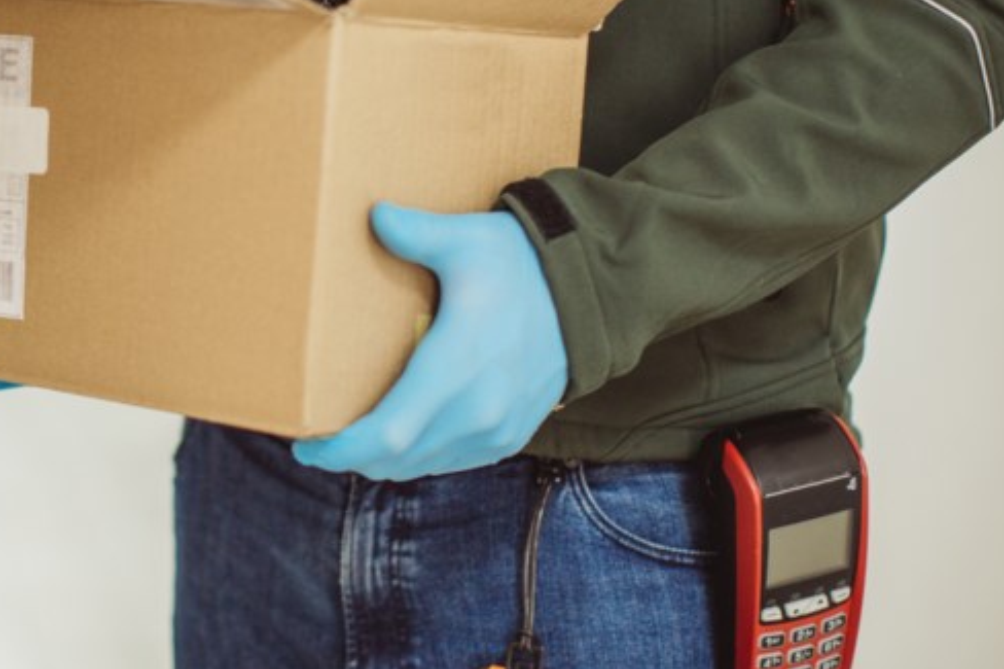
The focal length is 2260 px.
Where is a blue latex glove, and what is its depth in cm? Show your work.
Pixel: (459, 355)
Opposite edges: (412, 478), (513, 217)
Size in the image = √((513 − 412)² + (478 − 217)²) = 280 px
True size ≈ 13.3 cm
Depth = focal length × true size / size in the image = 2260 × 13.3 / 280 = 107.3 cm
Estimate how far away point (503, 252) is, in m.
1.080
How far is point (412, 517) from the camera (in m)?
1.261
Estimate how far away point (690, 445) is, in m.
1.241
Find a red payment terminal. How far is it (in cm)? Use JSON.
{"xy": [789, 567], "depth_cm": 121.7}
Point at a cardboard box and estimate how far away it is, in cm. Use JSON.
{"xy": [204, 110], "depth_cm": 107.7}
